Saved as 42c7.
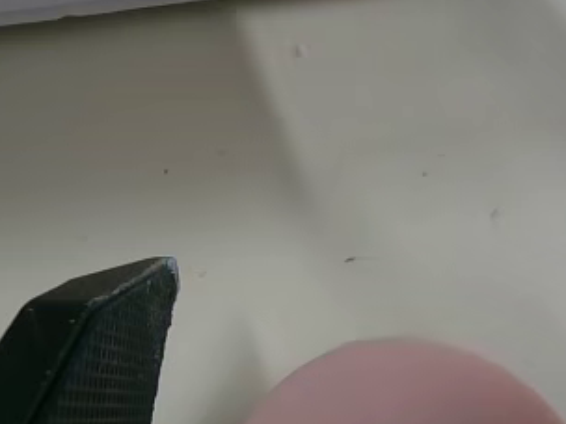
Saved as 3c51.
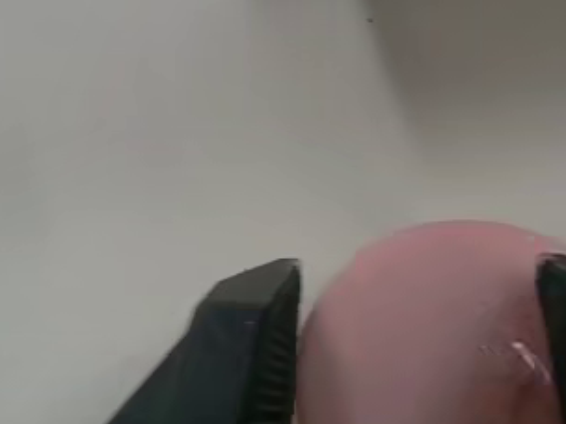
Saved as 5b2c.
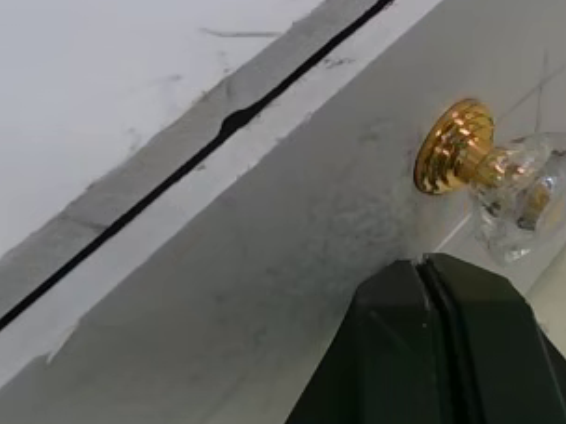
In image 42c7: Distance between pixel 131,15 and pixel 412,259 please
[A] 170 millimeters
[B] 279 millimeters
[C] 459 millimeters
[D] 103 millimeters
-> [D]
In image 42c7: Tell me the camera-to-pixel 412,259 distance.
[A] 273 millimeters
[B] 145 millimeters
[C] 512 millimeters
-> [B]
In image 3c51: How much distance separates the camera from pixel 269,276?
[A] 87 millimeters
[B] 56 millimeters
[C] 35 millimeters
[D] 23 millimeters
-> [A]
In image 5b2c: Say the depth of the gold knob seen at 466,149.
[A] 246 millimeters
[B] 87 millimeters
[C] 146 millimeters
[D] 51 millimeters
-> [B]
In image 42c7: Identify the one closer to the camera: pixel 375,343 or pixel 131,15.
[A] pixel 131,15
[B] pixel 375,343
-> [B]
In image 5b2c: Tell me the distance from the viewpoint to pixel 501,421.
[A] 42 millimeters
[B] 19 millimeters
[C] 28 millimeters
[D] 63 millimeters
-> [D]
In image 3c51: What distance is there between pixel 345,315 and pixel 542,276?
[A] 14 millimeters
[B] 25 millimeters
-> [B]
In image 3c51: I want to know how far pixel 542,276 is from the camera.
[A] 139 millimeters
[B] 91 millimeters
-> [B]
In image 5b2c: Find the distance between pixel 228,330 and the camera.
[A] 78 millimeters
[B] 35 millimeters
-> [A]
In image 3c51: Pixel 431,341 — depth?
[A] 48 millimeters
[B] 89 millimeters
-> [B]
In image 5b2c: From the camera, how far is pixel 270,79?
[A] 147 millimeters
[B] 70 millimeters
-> [B]
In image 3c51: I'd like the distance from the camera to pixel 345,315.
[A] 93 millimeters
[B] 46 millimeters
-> [A]
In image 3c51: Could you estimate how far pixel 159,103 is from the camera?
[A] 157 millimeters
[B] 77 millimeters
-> [A]
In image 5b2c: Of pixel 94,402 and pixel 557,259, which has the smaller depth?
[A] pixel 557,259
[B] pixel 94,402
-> [B]
